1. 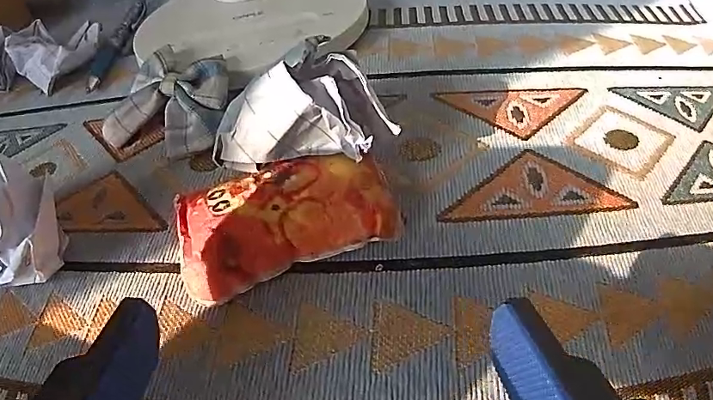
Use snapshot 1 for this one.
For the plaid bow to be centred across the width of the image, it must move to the right.
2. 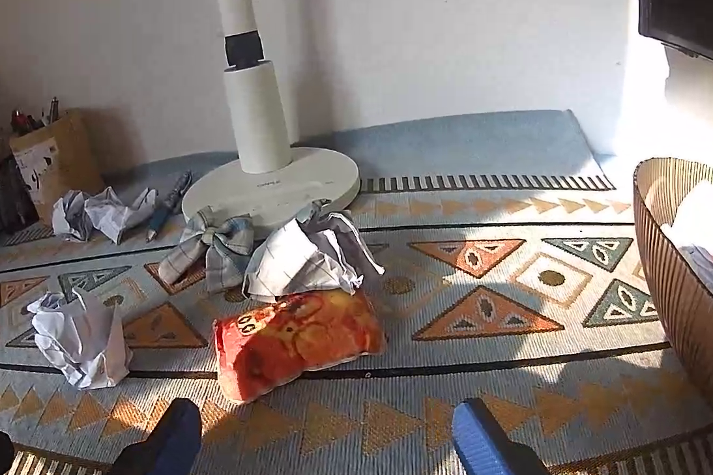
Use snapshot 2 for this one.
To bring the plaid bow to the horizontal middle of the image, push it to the right.
